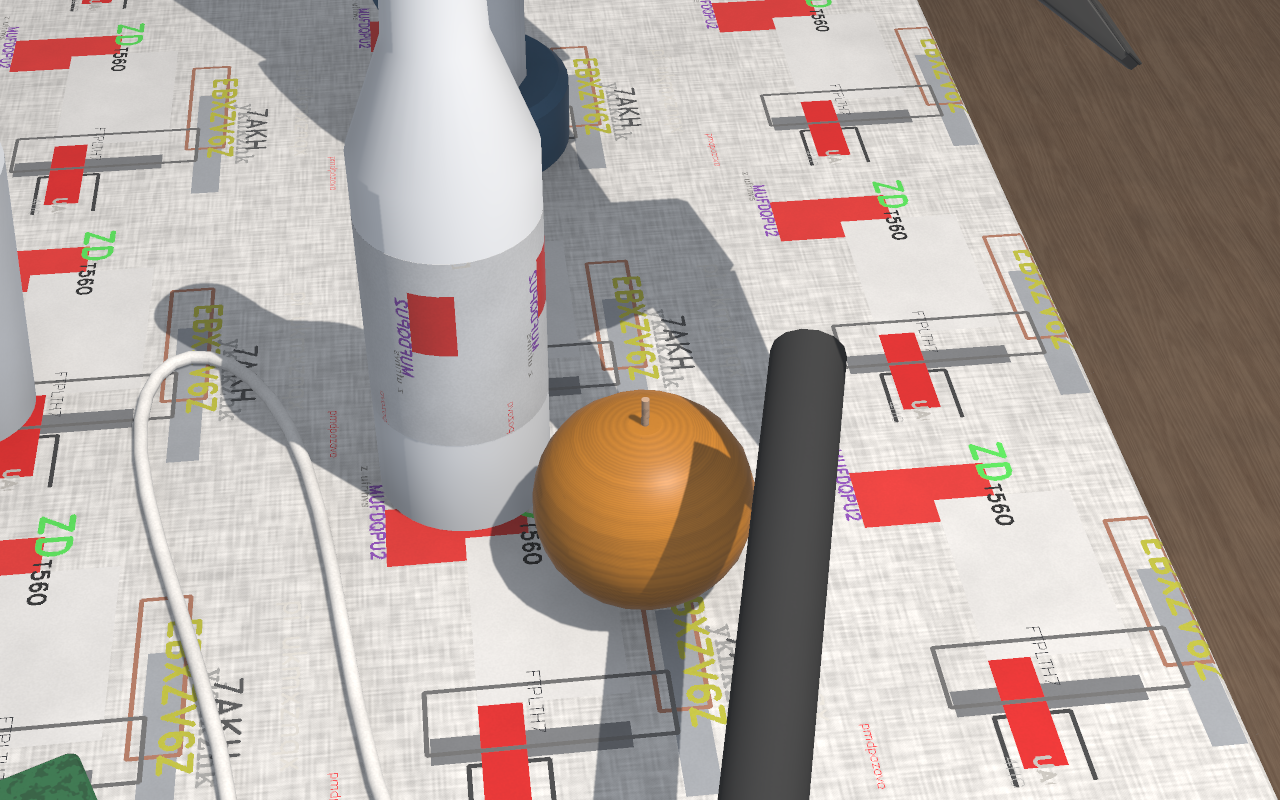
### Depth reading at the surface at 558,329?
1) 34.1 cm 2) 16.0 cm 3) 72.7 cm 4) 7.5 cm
3

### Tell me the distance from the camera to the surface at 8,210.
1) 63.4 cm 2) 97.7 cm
1

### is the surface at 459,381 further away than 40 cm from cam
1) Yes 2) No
1

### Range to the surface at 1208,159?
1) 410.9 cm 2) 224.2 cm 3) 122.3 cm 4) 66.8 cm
2

